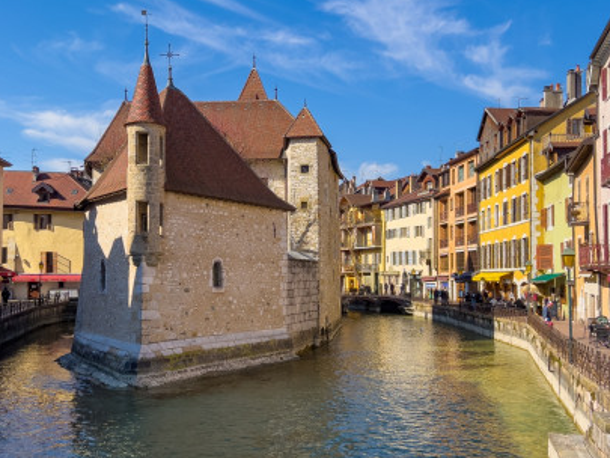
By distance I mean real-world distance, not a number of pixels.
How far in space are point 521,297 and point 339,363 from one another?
739 inches

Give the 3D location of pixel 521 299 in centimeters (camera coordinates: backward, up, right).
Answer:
(-3943, -434, 1341)

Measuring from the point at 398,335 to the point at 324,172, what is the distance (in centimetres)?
1051

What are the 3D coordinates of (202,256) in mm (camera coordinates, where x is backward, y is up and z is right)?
(-23061, -1009, -3672)

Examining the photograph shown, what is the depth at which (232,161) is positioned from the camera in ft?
86.3

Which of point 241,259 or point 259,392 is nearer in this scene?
point 259,392

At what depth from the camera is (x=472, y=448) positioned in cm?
1349

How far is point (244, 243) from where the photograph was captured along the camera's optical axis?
25.3 meters

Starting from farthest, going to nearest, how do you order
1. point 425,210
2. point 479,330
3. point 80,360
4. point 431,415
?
1. point 425,210
2. point 479,330
3. point 80,360
4. point 431,415

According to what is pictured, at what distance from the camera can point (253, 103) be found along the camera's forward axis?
128 feet

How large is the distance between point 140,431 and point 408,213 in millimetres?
53212

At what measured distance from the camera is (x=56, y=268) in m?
53.0

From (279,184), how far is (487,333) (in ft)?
47.2

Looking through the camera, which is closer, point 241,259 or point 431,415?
point 431,415

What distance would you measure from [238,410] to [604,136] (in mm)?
16581

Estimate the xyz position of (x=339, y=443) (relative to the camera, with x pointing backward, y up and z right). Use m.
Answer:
(-13.98, -4.74, 0.77)

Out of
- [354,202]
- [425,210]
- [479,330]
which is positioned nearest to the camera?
[479,330]

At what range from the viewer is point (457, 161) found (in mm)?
55619

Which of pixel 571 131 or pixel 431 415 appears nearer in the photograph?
pixel 431 415

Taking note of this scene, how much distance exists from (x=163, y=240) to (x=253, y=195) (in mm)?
5470

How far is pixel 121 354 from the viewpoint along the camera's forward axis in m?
21.0

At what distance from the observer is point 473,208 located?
170ft

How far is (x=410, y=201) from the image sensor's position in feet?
212
